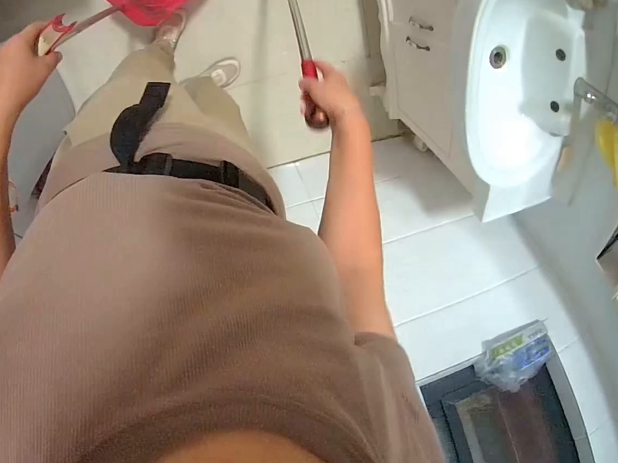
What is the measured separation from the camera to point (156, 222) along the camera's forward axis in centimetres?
18.5

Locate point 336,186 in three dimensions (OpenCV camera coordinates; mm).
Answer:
(36, -57, 428)

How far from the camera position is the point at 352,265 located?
15.37 inches

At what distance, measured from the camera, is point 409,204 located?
126.4 centimetres

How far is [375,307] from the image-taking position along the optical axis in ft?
1.231

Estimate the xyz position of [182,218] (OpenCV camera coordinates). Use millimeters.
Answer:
(-77, -8, 197)

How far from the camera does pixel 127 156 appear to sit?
266 mm

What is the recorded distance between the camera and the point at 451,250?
43.08 inches

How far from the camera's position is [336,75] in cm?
44.9

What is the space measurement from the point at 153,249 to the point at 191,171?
12.3 cm

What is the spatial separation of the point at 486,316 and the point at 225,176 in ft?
3.679

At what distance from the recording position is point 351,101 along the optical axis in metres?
0.428

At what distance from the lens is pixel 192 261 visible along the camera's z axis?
7.08 inches

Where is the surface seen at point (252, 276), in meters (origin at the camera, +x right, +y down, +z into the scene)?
(-0.034, 0.027, 0.199)
